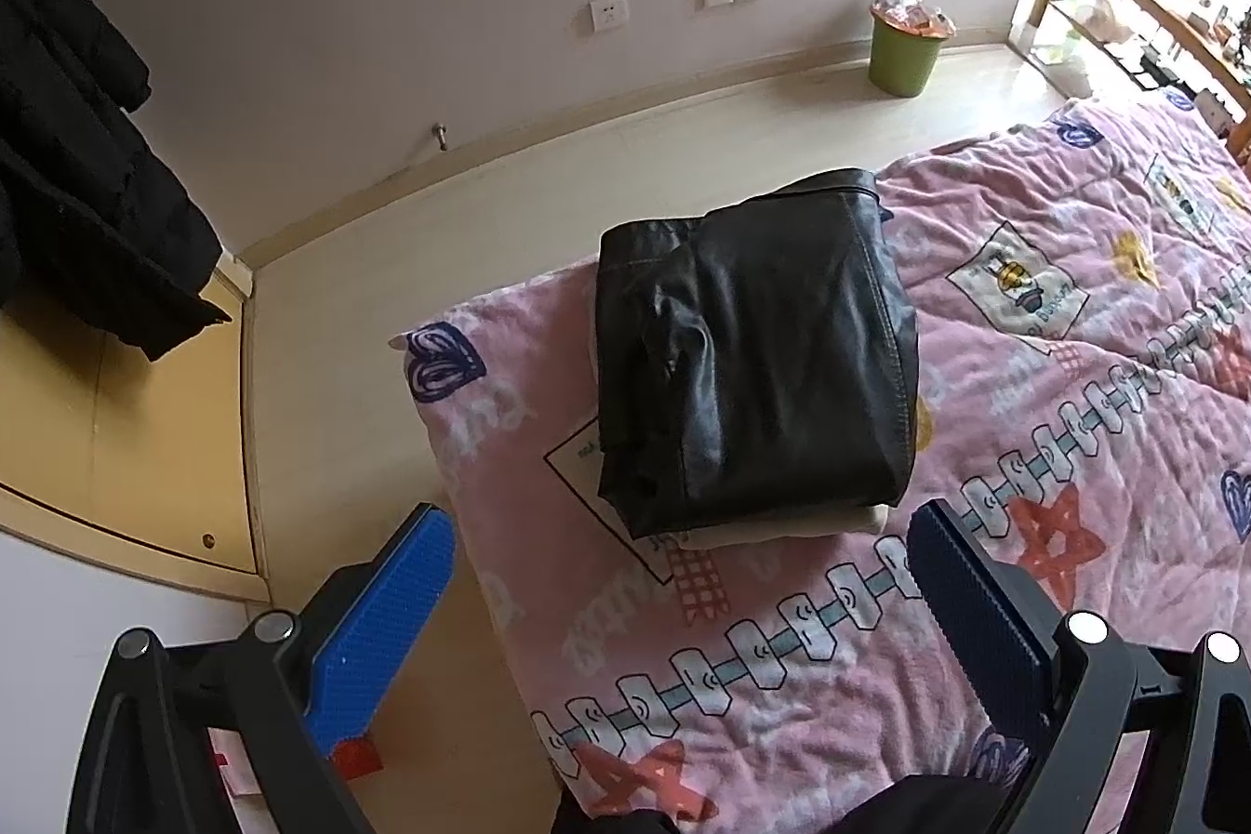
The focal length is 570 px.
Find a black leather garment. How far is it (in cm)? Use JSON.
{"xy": [750, 350], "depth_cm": 51.2}
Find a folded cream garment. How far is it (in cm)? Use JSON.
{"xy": [791, 527], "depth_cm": 48.4}
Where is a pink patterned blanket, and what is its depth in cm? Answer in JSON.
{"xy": [1136, 439], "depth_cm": 56.0}
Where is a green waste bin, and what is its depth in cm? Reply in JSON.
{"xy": [903, 48], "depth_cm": 134.6}
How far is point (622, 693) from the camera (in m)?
0.477
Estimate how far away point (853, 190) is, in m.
0.608
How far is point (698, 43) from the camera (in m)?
1.368
